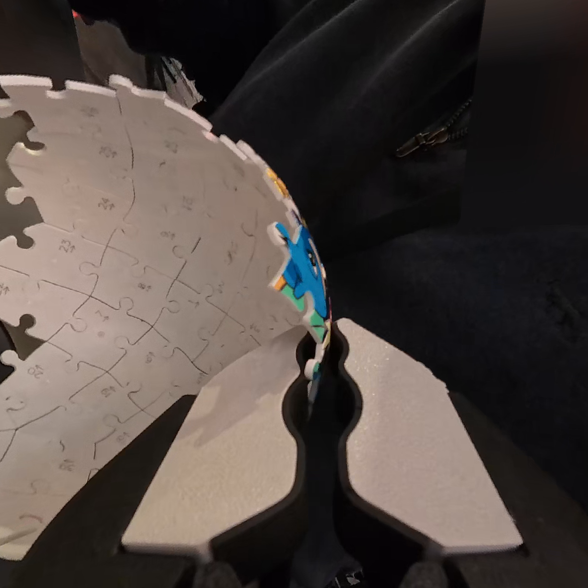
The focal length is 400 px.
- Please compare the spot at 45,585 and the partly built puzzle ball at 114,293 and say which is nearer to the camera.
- Closer: the spot at 45,585
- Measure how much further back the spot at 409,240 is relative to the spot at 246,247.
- It's 6.7 cm farther away.
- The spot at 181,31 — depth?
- Around 37.9 cm.
